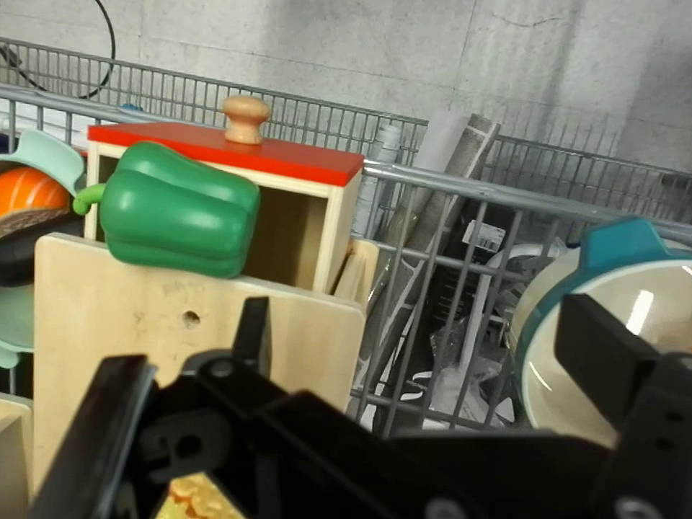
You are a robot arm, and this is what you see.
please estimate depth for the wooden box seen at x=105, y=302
Roughly 8.9 inches

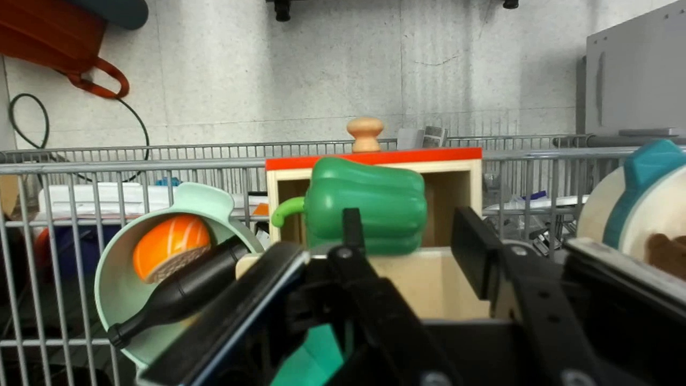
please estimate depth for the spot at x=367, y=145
Roughly 9.3 inches

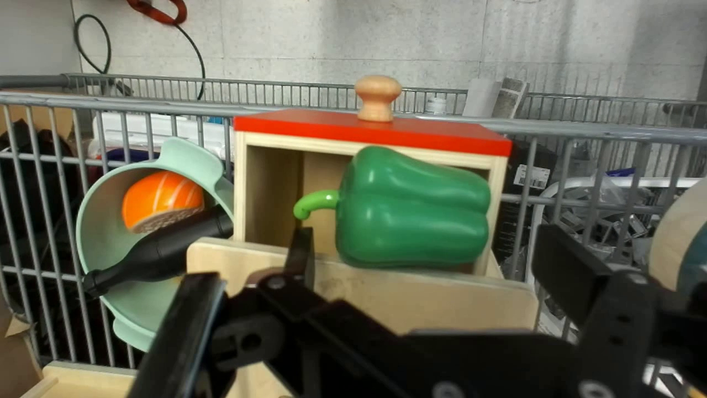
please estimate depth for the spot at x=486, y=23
Roughly 33.7 inches

